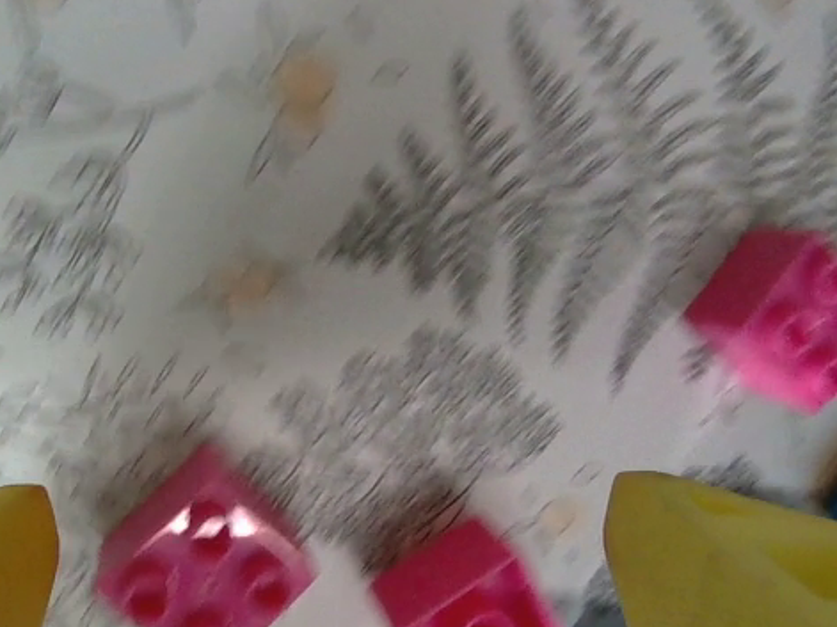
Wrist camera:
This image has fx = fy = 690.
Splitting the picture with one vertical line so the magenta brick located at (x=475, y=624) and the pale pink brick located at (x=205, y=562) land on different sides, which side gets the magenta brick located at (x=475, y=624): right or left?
right
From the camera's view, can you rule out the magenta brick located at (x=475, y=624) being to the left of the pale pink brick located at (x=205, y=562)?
yes
